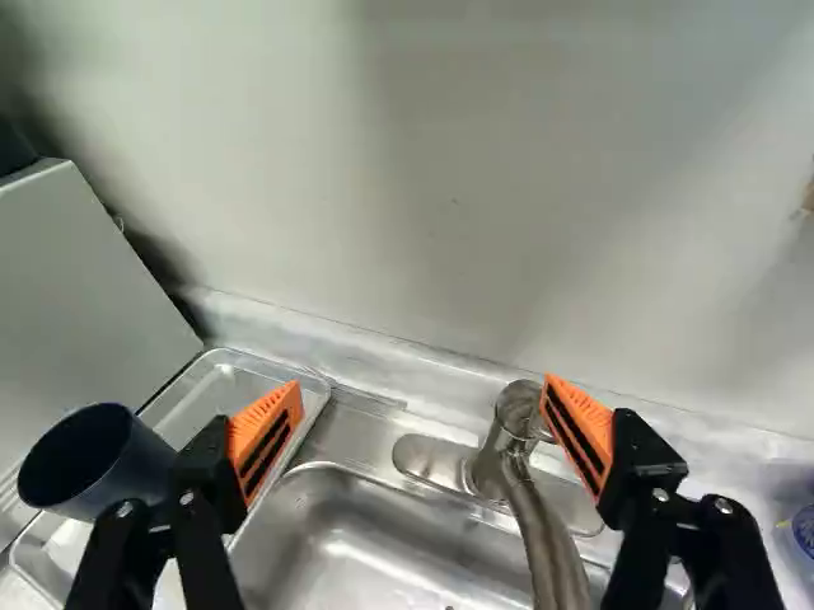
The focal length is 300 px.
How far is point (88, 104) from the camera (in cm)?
32.3
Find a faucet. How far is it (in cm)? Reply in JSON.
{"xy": [499, 469], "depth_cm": 27.7}
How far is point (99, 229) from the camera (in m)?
0.33
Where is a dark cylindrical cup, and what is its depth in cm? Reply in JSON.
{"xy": [99, 458], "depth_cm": 28.3}
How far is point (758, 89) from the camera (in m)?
0.17
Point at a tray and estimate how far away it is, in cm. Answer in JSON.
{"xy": [224, 380], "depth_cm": 49.0}
